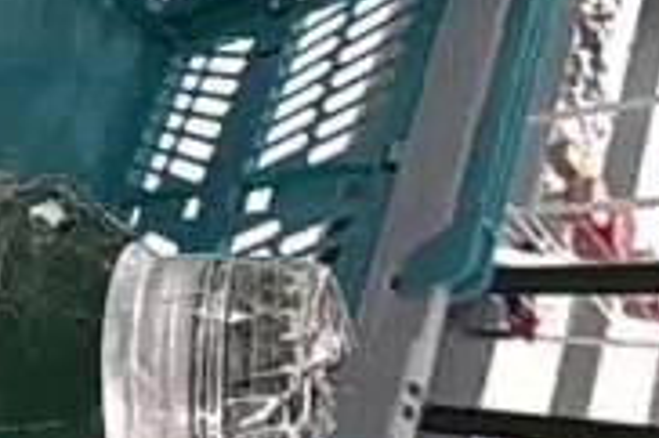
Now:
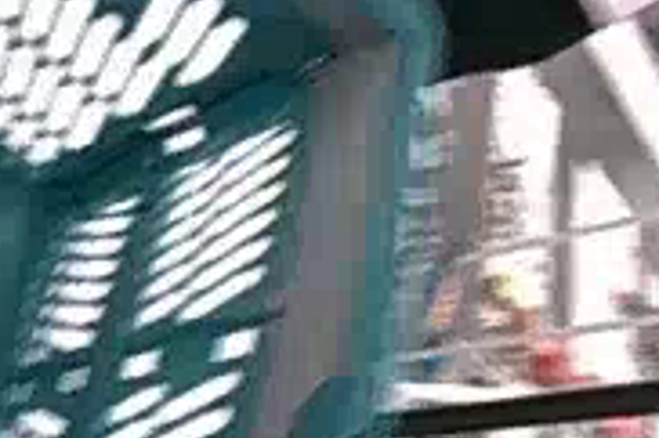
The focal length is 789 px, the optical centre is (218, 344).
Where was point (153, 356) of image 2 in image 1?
[265, 194]
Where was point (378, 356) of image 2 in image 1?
[491, 210]
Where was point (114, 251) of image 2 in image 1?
[229, 90]
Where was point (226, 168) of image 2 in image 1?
[357, 17]
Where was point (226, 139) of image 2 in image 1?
out of view
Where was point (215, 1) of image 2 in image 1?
out of view
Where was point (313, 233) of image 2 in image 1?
[440, 92]
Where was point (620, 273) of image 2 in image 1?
out of view
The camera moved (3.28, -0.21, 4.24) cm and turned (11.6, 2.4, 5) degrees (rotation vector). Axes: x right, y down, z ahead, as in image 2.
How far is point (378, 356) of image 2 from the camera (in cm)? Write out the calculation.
Same point in image 1: (491, 210)
Lens distortion: small
Without the rotation = (491, 210) rotated by (-11.6, -2.4, -5) degrees = (445, 350)
Shift in x = 445 - 378 = 67 px
Pixels from centre = 445 - 218 = 227 px
Depth = (focal length * move right - pixels from centre * move ahead) / shift = (789 * 3.28 - 227 * 4.24) / 67 = (2587.92 - 962.48) / 67 = 1625.44 / 67 = 24.3 cm
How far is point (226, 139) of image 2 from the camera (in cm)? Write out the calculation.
Same point in image 1: out of view, so can't triangulate
Estimated depth: about 35.2 cm
